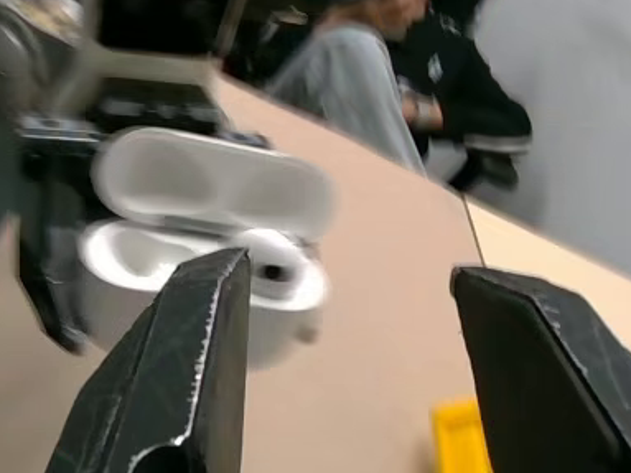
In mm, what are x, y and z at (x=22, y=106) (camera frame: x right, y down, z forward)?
(-134, -59, 294)

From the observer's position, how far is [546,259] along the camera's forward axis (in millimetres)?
718

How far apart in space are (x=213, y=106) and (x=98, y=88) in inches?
1.53

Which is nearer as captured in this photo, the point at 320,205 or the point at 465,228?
the point at 320,205

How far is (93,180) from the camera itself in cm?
18.5

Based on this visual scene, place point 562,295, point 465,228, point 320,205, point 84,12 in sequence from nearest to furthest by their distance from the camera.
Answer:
point 562,295 < point 320,205 < point 84,12 < point 465,228

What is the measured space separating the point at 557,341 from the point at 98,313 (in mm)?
105

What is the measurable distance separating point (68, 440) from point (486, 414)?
56 millimetres

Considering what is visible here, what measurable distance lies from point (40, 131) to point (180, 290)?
0.127 m

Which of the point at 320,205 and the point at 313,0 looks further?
the point at 313,0

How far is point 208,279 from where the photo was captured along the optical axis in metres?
0.080

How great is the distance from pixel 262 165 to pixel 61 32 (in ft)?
0.606

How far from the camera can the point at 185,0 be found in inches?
7.54

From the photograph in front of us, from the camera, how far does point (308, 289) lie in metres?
0.148

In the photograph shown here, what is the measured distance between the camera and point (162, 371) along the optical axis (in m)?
0.065

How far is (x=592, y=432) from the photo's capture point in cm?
6.3

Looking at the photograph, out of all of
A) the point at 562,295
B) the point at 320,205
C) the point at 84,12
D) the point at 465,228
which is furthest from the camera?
the point at 465,228

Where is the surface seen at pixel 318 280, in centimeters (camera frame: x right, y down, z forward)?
(0.1, 1.0, 15.2)

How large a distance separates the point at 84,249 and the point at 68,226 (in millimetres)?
30

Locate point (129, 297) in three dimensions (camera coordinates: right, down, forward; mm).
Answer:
(-39, 13, 137)

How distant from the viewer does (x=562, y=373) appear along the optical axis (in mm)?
68

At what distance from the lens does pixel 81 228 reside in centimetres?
17.1

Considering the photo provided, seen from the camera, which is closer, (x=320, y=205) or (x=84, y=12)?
(x=320, y=205)
